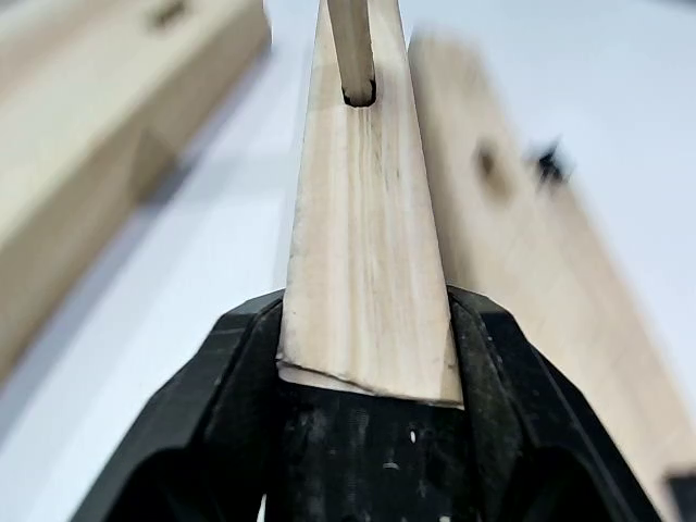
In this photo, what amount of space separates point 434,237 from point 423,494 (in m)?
0.064

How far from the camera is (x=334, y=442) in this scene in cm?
6.9

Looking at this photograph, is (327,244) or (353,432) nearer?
(353,432)

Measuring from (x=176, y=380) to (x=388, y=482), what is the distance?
0.046 meters

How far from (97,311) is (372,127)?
0.117m

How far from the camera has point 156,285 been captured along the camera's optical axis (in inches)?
4.87

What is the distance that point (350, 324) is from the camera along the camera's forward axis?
0.080 metres

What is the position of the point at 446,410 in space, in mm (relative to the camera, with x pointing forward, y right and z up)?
(72, 19, -29)

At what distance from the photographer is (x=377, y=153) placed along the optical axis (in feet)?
0.362

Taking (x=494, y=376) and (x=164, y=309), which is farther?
(x=164, y=309)

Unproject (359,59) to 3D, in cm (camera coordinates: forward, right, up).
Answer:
(10.8, 0.1, 7.2)

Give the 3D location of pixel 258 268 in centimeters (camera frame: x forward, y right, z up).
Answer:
(12.8, -3.9, 0.4)

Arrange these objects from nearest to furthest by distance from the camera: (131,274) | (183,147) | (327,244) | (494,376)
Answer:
(494,376) < (327,244) < (131,274) < (183,147)

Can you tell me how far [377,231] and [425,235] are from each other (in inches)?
0.55

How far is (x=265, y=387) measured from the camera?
0.241 feet

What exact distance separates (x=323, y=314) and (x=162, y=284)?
0.253ft

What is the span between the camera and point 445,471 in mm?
68

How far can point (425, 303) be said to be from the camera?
0.084 meters

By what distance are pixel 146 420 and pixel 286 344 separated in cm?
3.1

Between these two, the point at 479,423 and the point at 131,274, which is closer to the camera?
the point at 479,423

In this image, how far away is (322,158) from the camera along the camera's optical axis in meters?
0.110

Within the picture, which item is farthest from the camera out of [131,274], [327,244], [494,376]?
[131,274]

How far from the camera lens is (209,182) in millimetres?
156
